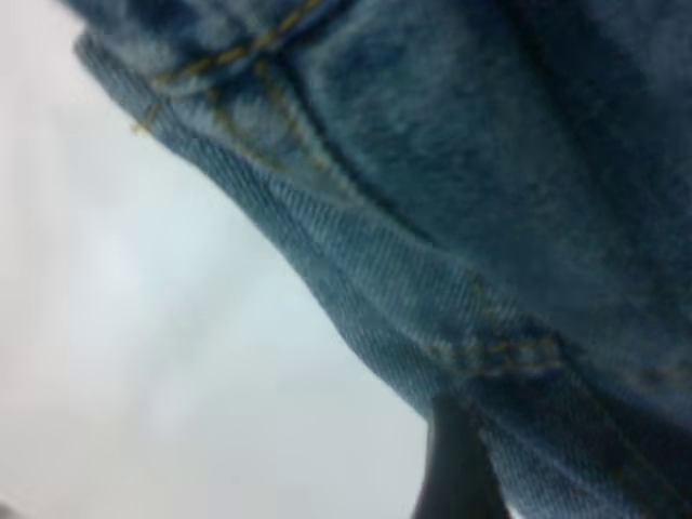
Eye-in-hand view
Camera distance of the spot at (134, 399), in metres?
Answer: About 0.189 metres.
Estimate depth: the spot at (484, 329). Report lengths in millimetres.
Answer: About 134 millimetres.
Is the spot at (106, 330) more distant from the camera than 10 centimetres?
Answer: Yes.
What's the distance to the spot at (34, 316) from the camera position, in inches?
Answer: About 7.4 inches.
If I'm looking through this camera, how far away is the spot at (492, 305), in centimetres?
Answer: About 13.3 centimetres.
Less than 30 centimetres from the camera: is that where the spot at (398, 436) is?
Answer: Yes.
